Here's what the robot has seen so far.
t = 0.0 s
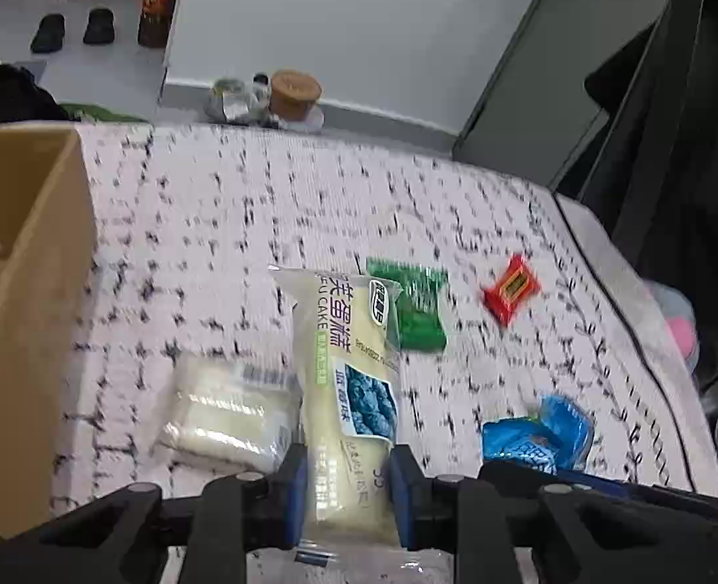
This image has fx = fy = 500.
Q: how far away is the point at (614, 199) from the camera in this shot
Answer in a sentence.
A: The point at (614, 199) sits about 46.2 cm away.
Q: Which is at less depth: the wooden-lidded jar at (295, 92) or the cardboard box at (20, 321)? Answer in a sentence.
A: That's the cardboard box.
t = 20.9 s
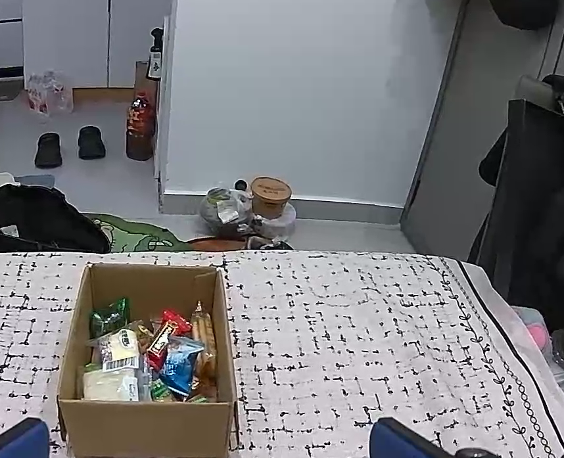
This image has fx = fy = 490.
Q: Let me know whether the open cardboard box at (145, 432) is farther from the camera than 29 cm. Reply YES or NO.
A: YES
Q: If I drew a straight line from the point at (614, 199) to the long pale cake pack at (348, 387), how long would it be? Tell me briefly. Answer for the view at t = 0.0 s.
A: Close to 43.3 cm.
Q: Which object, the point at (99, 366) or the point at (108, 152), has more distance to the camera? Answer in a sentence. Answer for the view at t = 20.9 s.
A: It's the point at (108, 152).
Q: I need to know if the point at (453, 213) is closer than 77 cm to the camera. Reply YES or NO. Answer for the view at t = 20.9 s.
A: NO
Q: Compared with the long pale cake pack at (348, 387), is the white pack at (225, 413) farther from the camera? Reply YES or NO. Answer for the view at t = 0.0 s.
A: YES
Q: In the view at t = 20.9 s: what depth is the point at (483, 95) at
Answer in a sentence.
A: It's about 142.5 cm away.
